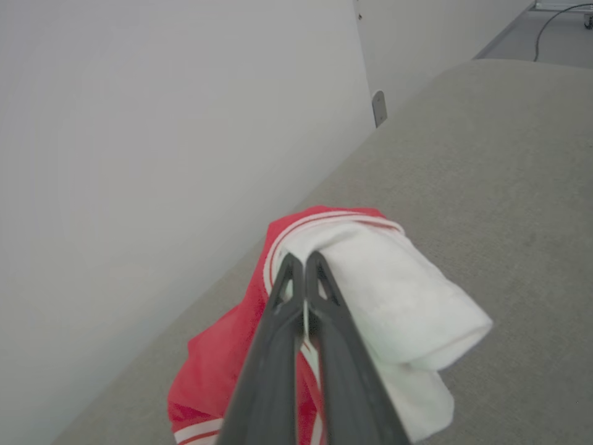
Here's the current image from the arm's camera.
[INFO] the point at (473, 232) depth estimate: 0.347m
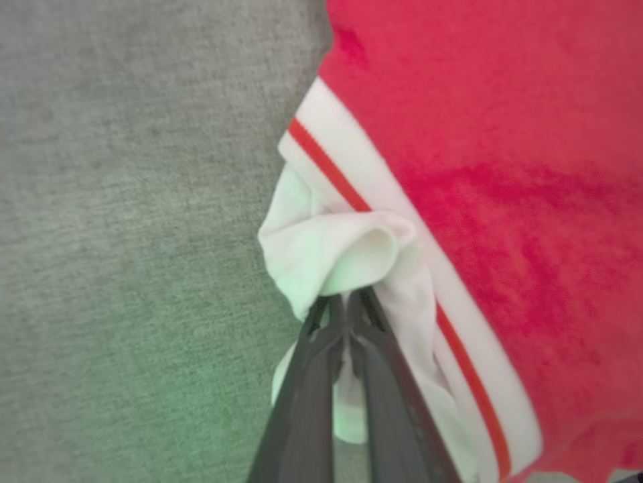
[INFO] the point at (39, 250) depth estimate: 0.100m
